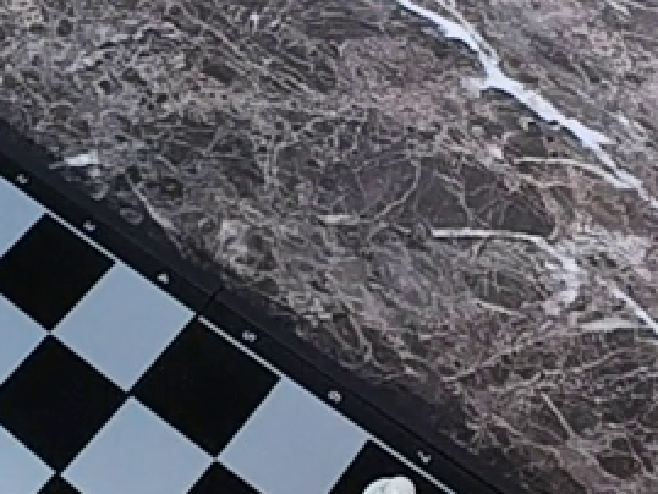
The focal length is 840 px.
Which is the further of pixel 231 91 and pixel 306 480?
pixel 231 91

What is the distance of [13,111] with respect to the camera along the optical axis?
0.307 meters

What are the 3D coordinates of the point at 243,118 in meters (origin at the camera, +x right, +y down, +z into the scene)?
(-0.032, -0.048, 0.313)

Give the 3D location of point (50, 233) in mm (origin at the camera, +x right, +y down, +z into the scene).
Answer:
(-90, -4, 262)

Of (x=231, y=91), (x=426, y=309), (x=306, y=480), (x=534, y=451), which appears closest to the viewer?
(x=306, y=480)

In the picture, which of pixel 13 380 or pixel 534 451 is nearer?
pixel 13 380

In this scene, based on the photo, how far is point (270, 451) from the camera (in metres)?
0.234

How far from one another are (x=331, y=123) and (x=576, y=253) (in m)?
0.102

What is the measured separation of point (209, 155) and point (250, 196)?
0.024 m

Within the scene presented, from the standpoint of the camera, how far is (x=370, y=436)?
24.0cm

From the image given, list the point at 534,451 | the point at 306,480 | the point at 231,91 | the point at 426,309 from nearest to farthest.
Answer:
the point at 306,480 < the point at 534,451 < the point at 426,309 < the point at 231,91

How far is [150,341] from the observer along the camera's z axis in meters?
0.248

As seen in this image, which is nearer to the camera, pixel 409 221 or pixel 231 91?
pixel 409 221

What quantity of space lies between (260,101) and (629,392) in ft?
0.563

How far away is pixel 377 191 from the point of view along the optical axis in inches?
11.88

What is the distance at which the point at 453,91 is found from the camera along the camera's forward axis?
12.95 inches

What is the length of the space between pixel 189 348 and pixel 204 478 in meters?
0.040

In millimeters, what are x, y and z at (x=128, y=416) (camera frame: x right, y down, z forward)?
(-57, 49, 235)

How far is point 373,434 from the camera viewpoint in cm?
24.0

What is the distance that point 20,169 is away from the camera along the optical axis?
274 millimetres

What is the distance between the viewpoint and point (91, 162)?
0.297 metres

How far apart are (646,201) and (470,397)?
11.1 centimetres

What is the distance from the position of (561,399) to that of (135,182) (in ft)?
0.544
